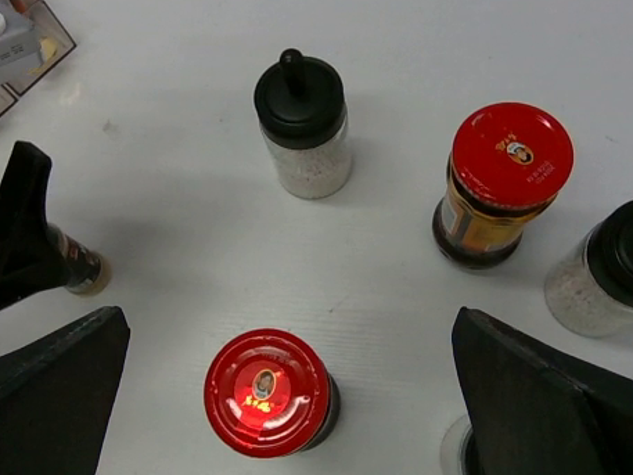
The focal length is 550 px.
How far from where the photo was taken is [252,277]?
1.442 feet

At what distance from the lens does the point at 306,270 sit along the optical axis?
1.437 ft

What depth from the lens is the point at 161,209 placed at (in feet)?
1.53

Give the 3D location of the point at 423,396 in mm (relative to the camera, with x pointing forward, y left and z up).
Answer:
(398, -77, -115)

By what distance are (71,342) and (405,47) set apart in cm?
45.5

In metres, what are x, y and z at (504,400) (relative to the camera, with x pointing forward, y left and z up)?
(0.113, -0.039, -0.034)

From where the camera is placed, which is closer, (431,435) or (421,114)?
(431,435)

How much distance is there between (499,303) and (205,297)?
22.7 centimetres

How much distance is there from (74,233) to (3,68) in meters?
0.22

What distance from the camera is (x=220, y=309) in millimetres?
433

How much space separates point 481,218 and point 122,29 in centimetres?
41.0

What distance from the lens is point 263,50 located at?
0.52m

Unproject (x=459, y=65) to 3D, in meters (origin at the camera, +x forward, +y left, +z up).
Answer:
(0.489, -0.125, 0.152)

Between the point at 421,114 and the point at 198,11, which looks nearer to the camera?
the point at 421,114

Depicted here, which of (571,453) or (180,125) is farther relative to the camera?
(180,125)

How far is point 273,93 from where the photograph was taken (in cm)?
36.5

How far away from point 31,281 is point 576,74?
0.46m

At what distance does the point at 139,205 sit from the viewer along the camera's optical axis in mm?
471

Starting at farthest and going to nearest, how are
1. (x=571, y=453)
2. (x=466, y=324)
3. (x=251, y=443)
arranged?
(x=251, y=443) → (x=466, y=324) → (x=571, y=453)

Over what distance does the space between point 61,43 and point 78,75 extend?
0.111ft

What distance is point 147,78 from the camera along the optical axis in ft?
1.70

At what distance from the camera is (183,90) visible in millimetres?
508

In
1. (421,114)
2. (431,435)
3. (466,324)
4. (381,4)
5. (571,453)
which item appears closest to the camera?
(571,453)
